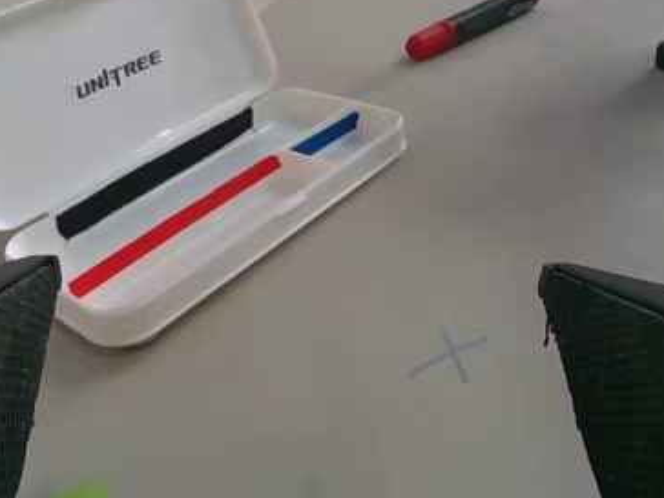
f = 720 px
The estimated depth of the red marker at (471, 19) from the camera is 0.48 metres.
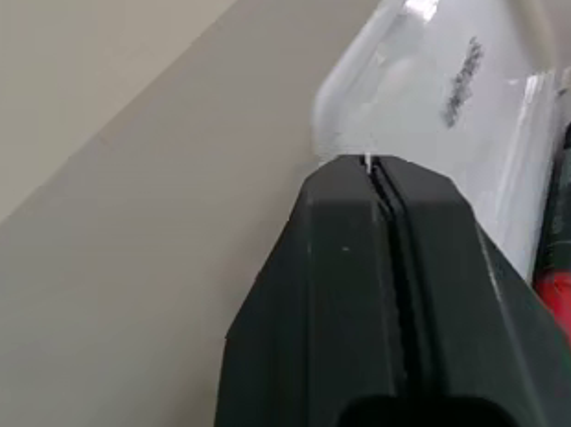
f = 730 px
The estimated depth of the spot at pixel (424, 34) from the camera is 0.20 metres.
